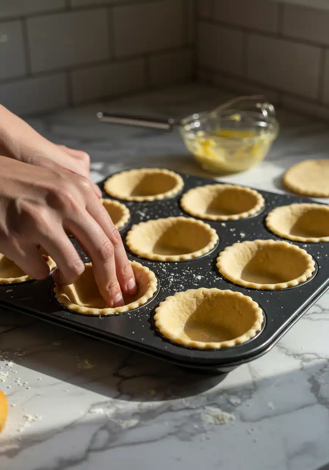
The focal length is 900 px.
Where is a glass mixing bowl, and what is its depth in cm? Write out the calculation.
Position in the image: (231, 134)
Endpoints: (186, 147), (277, 122)
Apparent span = sqrt((277 - 186)^2 + (147 - 122)^2) = 94 px
Physical span: about 10.5 cm
Depth = focal length * physical span / apparent span = 900 * 10.5 / 94 = 100.5 cm
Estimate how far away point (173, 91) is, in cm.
126.4
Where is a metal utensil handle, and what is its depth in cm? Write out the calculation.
Position in the image: (137, 120)
Endpoints: (96, 115), (174, 124)
Apparent span = sqrt((174 - 96)^2 + (124 - 115)^2) = 79 px
Physical span: about 8.8 cm
Depth = focal length * physical span / apparent span = 900 * 8.8 / 79 = 100.3 cm
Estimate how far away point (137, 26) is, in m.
1.217
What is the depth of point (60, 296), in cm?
75.4
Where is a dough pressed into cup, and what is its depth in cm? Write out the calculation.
Position in the image: (208, 318)
Endpoints: (153, 317), (263, 318)
Apparent span = sqrt((263 - 153)^2 + (318 - 317)^2) = 110 px
Physical span: about 9.2 cm
Depth = focal length * physical span / apparent span = 900 * 9.2 / 110 = 75.3 cm
